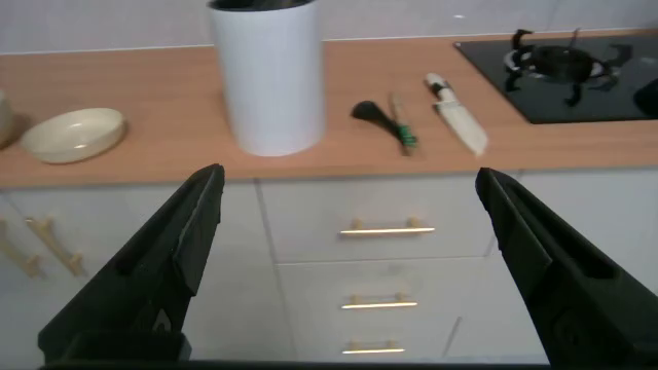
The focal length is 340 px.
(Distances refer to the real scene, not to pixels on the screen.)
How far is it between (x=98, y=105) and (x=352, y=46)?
1.756 ft

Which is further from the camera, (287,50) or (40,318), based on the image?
(40,318)

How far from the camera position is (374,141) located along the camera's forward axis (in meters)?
0.459

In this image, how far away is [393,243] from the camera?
537 mm

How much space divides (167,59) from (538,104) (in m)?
0.757

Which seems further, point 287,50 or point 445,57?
point 445,57

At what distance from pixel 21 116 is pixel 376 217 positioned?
1.943ft

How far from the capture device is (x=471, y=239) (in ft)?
1.751

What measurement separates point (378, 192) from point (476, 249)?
0.214 m

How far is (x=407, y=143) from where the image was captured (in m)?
0.438

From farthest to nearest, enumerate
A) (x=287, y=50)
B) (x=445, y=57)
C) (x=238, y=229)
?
(x=445, y=57) → (x=238, y=229) → (x=287, y=50)

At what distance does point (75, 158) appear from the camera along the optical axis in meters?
0.431

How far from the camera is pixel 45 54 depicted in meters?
0.838

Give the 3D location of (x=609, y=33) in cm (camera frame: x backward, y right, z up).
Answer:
(-78.0, 65.9, 35.4)

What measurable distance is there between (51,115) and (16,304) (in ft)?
1.324

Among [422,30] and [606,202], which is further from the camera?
[422,30]

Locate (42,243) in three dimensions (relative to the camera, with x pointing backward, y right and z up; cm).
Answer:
(-53.5, -45.7, -9.4)

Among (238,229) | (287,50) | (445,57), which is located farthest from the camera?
(445,57)

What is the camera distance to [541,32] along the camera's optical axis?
2.678 feet

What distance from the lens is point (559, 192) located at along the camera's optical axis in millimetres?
464

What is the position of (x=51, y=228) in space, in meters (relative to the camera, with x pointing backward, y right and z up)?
(-0.510, -0.422, -0.068)

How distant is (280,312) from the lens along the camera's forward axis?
668mm

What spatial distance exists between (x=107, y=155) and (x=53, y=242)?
0.209 meters
